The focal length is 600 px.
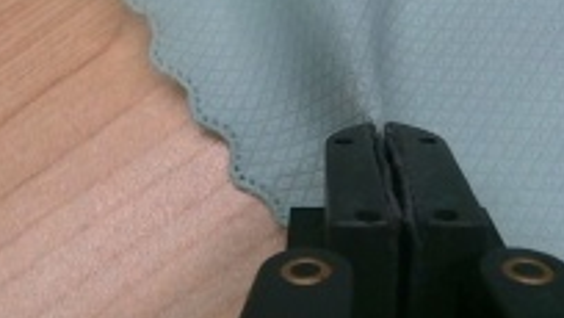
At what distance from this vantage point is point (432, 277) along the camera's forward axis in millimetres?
74

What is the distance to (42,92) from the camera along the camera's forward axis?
5.11 inches

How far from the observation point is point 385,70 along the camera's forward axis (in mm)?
107

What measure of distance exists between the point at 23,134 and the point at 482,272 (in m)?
0.098

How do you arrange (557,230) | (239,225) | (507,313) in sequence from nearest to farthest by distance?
(507,313) < (557,230) < (239,225)

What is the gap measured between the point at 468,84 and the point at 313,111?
0.028 m

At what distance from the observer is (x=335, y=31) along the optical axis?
107mm

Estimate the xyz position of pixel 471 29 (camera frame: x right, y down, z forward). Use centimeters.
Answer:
(3.5, -2.4, 10.9)

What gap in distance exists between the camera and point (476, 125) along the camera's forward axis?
10.0cm

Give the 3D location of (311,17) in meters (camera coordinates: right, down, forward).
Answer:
(0.006, -0.026, 0.110)

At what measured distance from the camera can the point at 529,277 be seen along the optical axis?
6.8cm

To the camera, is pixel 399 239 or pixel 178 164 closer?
pixel 399 239

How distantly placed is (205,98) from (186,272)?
0.033m

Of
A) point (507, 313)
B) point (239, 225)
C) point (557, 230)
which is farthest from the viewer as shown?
point (239, 225)

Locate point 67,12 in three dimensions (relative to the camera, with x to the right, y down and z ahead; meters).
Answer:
(-0.047, -0.033, 0.136)

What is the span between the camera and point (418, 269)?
74mm

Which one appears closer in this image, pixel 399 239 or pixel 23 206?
pixel 399 239

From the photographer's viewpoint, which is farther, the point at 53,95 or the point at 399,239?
the point at 53,95

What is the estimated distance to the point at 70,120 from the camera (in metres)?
0.127

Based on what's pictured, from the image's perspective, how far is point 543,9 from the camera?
0.109m

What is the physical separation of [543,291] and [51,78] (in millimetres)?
107
